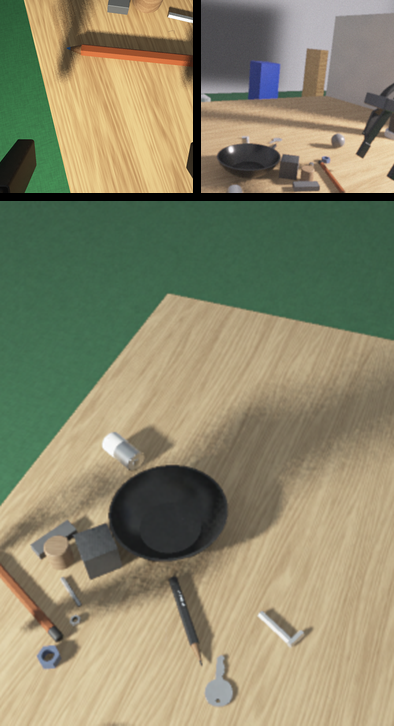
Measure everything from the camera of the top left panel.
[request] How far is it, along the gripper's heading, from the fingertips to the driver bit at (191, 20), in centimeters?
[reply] 8.2 cm
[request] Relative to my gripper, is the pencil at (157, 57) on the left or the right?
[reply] Right
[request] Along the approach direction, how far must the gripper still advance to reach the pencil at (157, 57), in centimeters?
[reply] 6.0 cm
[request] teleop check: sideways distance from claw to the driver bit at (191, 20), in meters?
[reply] 0.074 m right
